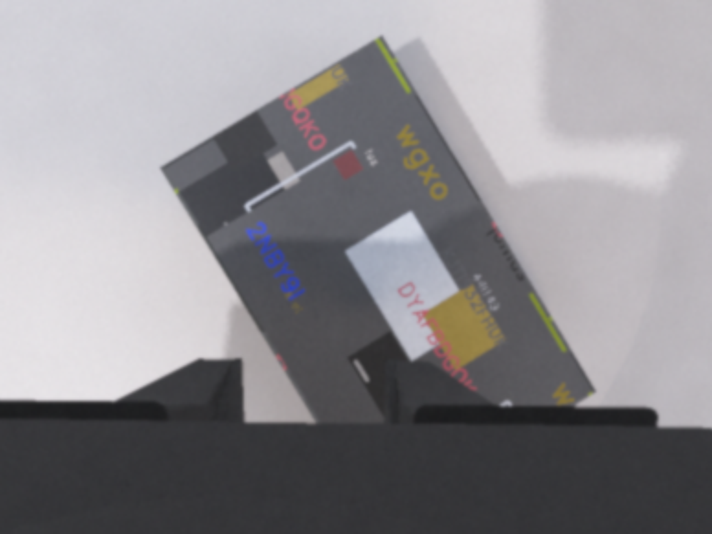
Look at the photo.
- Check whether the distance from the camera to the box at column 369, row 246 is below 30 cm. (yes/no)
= yes
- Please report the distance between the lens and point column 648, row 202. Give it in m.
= 0.18
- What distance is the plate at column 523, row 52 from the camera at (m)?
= 0.18
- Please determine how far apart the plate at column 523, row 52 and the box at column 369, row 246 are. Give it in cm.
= 6
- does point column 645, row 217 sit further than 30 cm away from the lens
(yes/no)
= no
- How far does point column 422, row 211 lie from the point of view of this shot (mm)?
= 154
